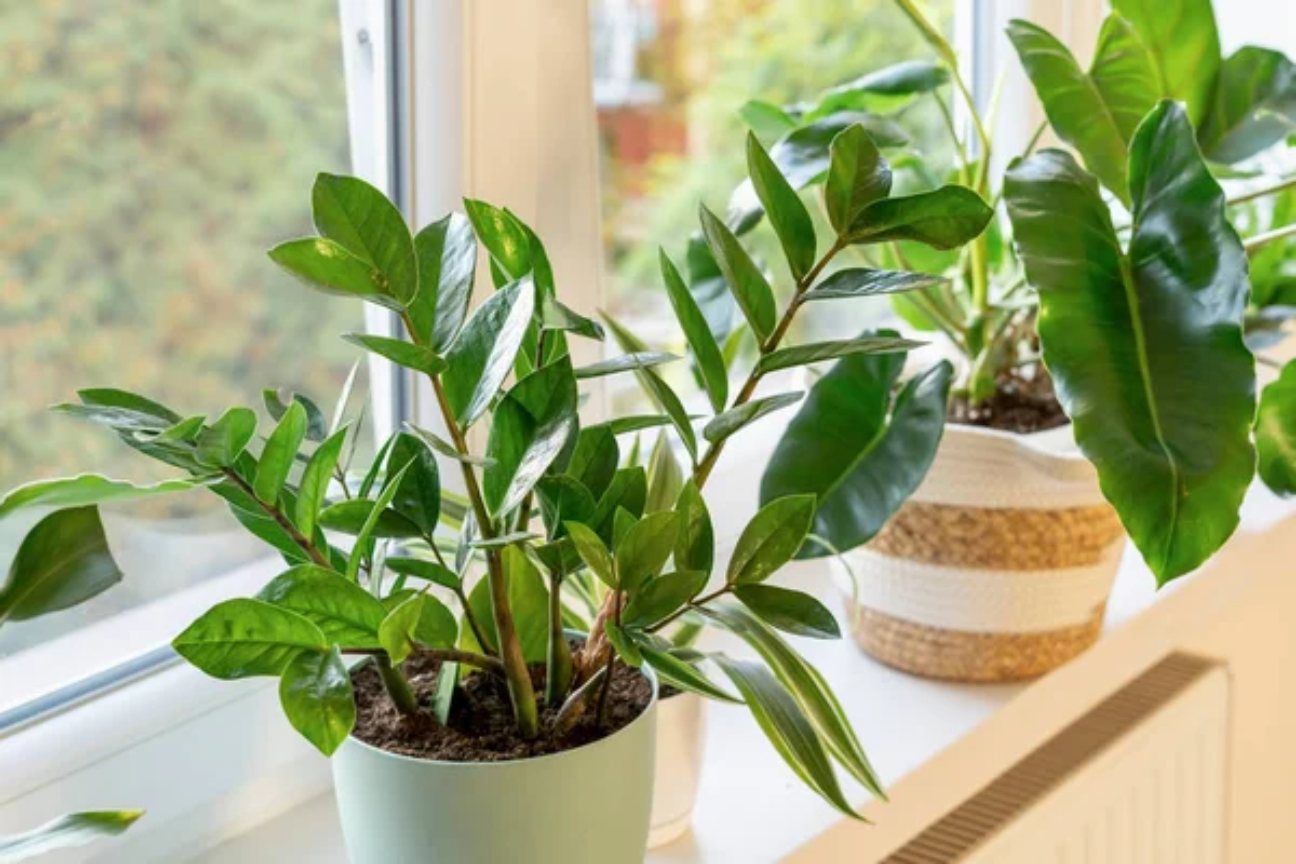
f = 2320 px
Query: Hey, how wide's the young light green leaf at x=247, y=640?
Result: 0.03 metres
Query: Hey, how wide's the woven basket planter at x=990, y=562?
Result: 0.19 metres
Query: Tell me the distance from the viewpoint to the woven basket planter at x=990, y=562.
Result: 1.56 metres
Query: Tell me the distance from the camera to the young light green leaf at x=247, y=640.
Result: 1.03 metres
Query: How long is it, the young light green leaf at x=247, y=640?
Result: 0.07 metres
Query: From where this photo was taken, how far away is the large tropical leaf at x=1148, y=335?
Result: 1.30 metres
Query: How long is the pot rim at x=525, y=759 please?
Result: 0.16 metres
